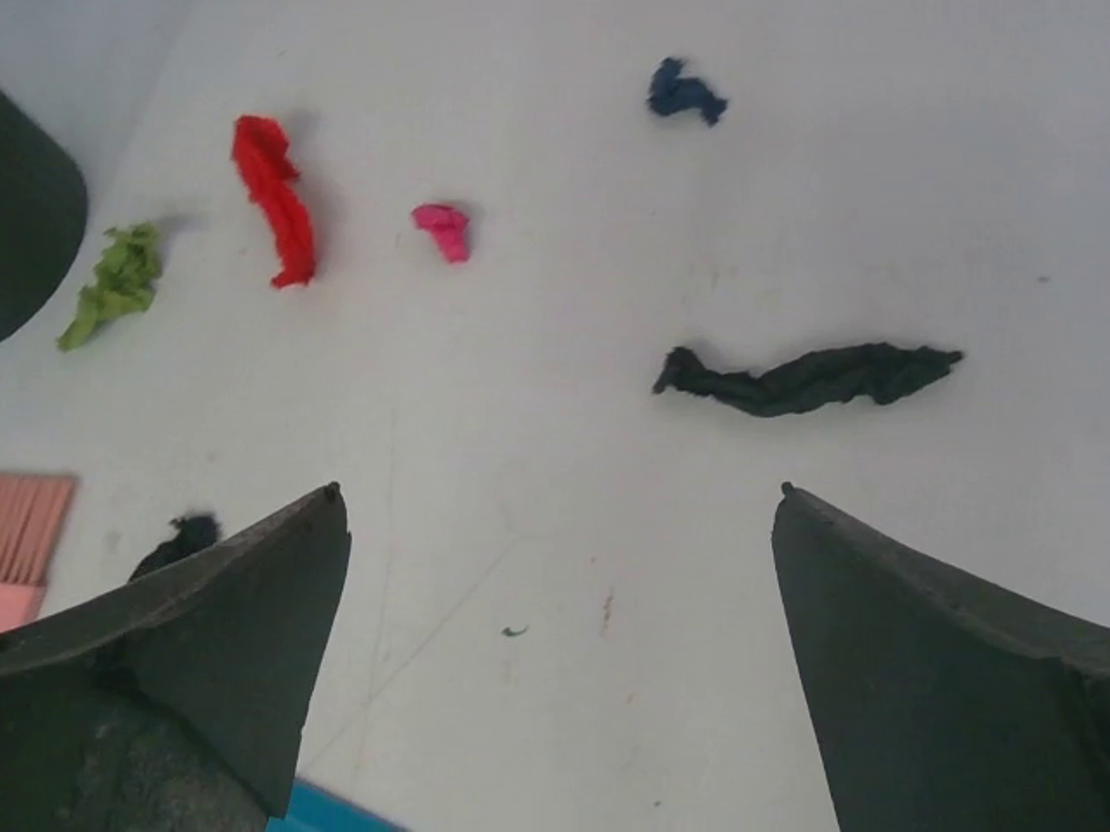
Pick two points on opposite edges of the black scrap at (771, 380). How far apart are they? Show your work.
True span: about 13.5 cm
Opposite edges: (654, 383), (940, 378)
Span in pixels = sqrt((940 - 654)^2 + (383 - 378)^2) = 286 px
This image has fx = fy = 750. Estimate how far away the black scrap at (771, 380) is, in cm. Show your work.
Distance = focal length * true span / span in pixels = 750 * 13.5 / 286 = 35.4 cm
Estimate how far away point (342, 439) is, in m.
0.41
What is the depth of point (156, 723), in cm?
7.9
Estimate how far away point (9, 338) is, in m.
0.48
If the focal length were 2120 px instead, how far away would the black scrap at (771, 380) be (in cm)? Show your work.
Distance = focal length * true span / span in pixels = 2120 * 13.5 / 286 = 100.1 cm
